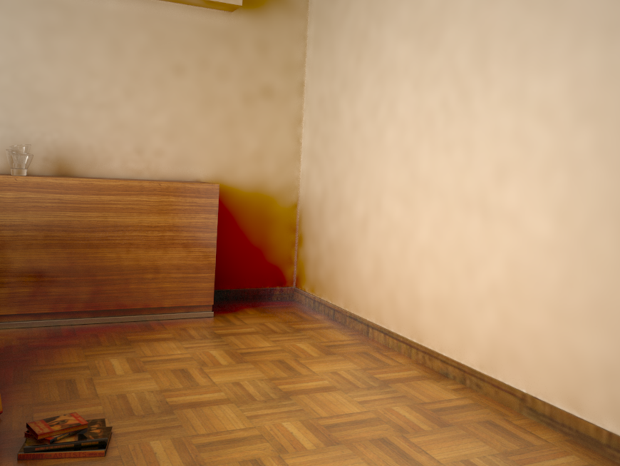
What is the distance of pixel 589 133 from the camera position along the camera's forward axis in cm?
245

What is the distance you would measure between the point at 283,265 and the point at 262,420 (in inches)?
95.0

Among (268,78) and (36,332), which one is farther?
(268,78)

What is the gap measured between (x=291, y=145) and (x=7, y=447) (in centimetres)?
310

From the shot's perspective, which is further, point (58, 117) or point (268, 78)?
point (268, 78)

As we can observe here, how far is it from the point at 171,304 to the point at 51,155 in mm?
1268

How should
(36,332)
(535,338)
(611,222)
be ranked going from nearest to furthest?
(611,222) < (535,338) < (36,332)

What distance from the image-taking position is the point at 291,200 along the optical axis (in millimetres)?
4952

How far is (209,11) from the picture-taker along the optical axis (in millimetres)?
4506

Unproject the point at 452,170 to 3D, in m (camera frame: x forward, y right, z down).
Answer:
(3.23, 0.74, -0.32)

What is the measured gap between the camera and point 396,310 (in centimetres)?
372

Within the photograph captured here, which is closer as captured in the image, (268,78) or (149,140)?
(149,140)

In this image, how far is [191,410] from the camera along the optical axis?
269 centimetres

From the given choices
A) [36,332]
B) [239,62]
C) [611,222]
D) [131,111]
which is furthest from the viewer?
[239,62]

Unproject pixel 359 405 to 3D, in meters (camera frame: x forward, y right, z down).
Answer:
(2.83, 0.22, 0.75)

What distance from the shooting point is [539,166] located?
2.70m

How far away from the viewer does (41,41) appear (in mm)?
4071

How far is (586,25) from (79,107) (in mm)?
3200

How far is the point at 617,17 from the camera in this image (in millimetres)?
2319

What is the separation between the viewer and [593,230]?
8.04 ft

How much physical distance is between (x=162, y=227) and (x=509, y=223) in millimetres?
2236

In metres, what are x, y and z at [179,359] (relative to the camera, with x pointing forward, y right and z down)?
(3.37, -0.68, 0.65)

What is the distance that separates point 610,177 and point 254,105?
2935 mm
